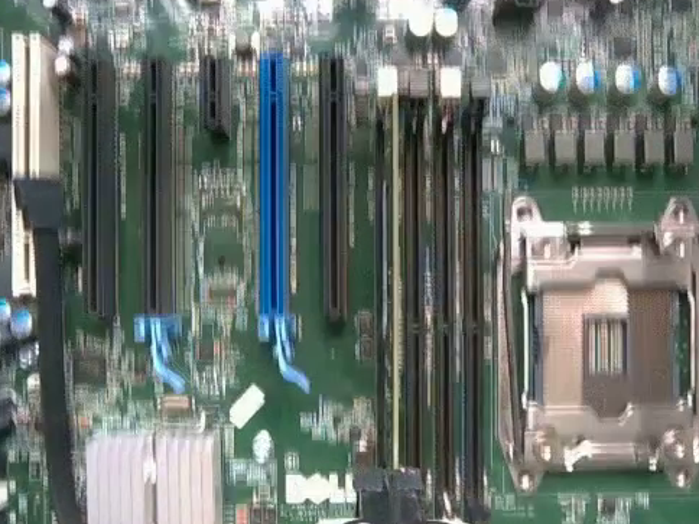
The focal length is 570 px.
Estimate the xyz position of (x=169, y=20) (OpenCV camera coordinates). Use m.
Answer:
(-0.064, -0.086, 0.208)

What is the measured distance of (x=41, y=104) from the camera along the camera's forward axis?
0.632 ft

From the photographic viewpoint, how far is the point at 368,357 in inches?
7.84

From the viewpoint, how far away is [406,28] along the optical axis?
0.205m

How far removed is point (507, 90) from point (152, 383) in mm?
164

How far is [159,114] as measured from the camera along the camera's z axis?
0.198 m

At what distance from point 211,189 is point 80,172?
48mm

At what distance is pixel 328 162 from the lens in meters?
0.199

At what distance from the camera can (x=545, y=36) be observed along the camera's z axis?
20.7cm

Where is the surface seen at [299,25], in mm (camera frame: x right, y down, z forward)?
(-18, -84, 208)

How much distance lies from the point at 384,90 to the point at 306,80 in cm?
3.4

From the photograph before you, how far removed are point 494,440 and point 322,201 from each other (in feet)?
0.338

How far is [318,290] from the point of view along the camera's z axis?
0.201 meters

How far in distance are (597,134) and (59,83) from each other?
18.9cm

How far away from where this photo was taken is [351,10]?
0.208 meters

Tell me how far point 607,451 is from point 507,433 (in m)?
0.035

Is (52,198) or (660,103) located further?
(660,103)

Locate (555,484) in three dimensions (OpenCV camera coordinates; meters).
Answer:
(0.073, 0.079, 0.196)

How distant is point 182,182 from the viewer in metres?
0.204
